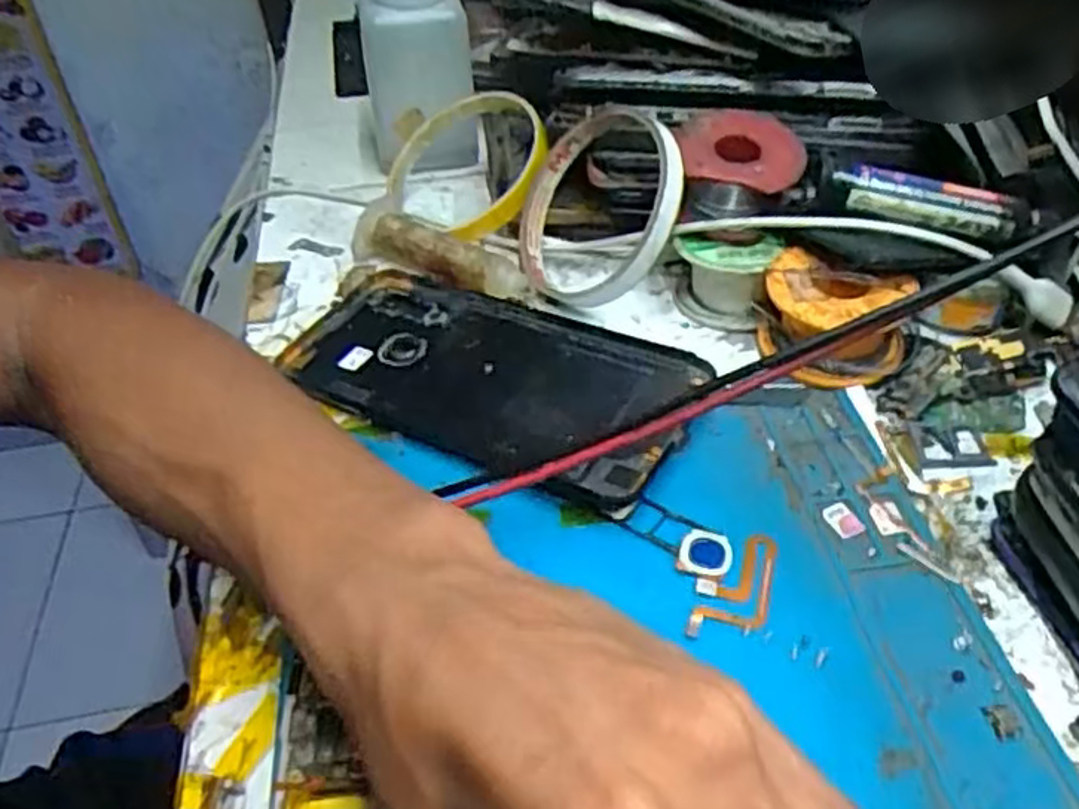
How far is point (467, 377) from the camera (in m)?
0.34
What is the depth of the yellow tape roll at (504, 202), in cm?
43.3
